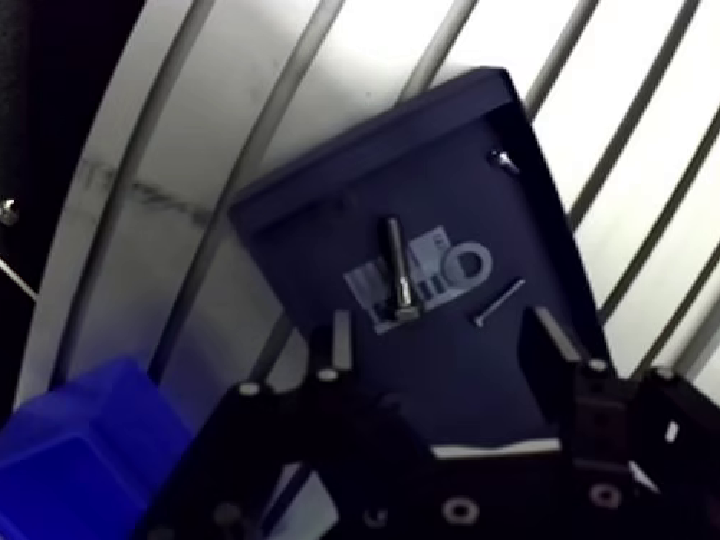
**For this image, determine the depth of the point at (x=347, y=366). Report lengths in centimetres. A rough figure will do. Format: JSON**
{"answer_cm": 14}

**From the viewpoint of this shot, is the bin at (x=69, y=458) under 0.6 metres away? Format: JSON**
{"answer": true}

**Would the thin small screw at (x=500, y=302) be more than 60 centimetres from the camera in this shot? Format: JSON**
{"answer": false}

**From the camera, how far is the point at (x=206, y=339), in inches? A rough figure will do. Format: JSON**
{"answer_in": 11}

